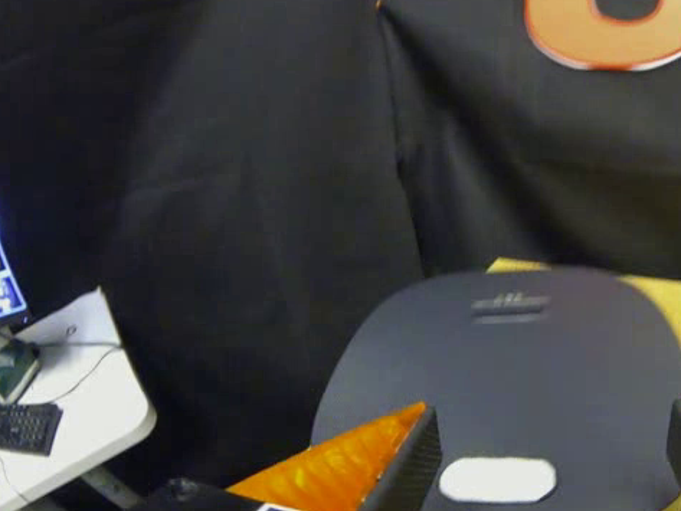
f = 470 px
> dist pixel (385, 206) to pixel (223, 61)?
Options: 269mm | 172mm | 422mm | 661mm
422mm
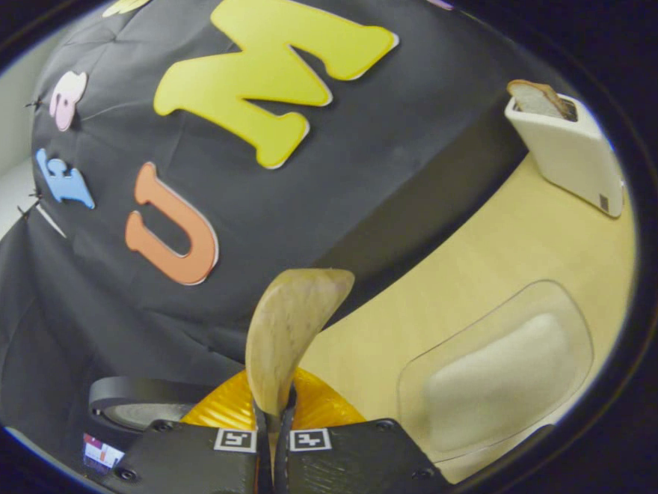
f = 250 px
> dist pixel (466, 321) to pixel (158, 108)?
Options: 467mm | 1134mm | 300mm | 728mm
728mm
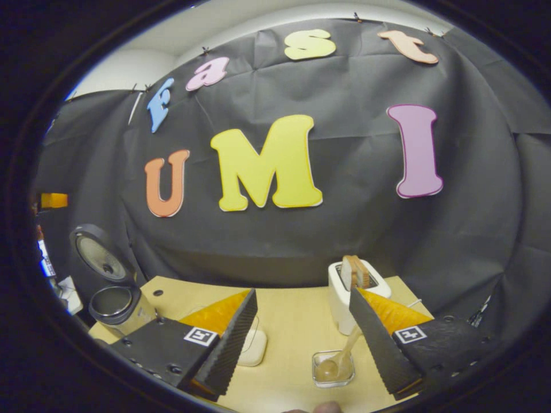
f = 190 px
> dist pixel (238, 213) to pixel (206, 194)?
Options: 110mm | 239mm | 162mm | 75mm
162mm
